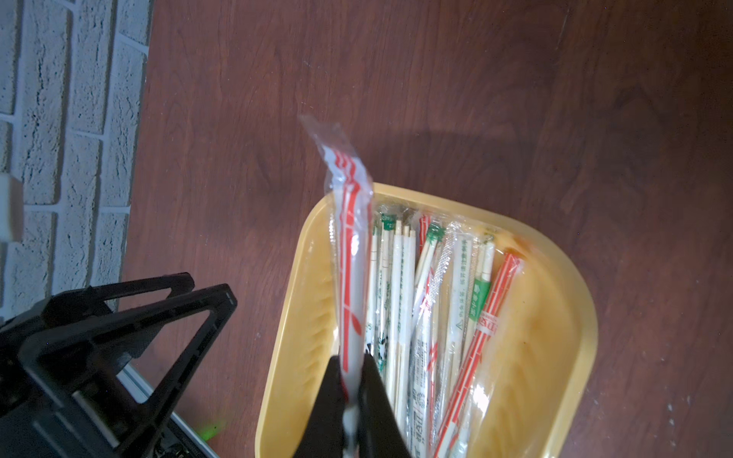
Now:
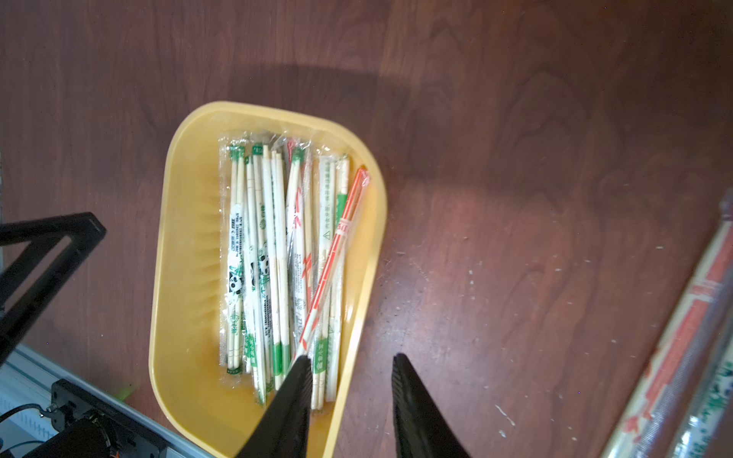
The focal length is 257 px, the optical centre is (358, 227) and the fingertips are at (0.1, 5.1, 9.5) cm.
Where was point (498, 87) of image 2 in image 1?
[723, 175]
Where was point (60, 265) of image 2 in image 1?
[200, 342]
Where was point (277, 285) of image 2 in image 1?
[396, 373]
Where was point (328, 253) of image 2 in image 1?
[460, 348]
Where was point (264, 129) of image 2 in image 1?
[397, 203]
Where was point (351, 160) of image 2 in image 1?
[496, 242]
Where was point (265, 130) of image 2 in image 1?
[397, 204]
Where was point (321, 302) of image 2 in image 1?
[461, 414]
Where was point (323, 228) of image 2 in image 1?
[456, 316]
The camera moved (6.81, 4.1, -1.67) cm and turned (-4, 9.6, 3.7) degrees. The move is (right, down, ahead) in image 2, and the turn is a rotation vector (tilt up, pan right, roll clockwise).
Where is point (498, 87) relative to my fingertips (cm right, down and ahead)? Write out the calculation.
In image 1: (723, 175)
Lens distortion: small
Corrected for the turn = (723, 175) rotated by (4, -9.6, -3.7) degrees = (618, 149)
Disparity in x = 618 - 498 = 120 px
Pixels from centre = 618 - 358 = 260 px
Depth = (focal length · move right - pixels from centre · move ahead) / disparity = (257 · 6.81 - 260 · (-1.67)) / 120 = (1750.17 - (-434.2)) / 120 = 2184.37 / 120 = 18.2 cm
Right of the camera ≈ 9.9 cm
Down from the camera ≈ -9.2 cm
Offset = (right, down, depth) - fingertips = (9.9, -9.2, 18.2) - (0.1, 5.1, 9.5) = (9.8, -14.3, 8.7) cm
Would the fingertips close on that exact spot? no
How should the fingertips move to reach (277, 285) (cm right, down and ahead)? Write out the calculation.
In image 1: (396, 373)
Lens distortion: small
Corrected for the turn = (396, 373) rotated by (4, -9.6, -3.7) degrees = (360, 347)
Disparity in x = 360 - 277 = 83 px
Pixels from centre = 360 - 358 = 2 px
Depth = (focal length · move right - pixels from centre · move ahead) / disparity = (257 · 6.81 - 2 · (-1.67)) / 83 = (1750.17 - (-3.34)) / 83 = 1753.51 / 83 = 21.1 cm
Right of the camera ≈ -6.6 cm
Down from the camera ≈ 4.5 cm
Offset = (right, down, depth) - fingertips = (-6.6, 4.5, 21.1) - (0.1, 5.1, 9.5) = (-6.7, -0.6, 11.6) cm
Would the fingertips close on that exact spot? no
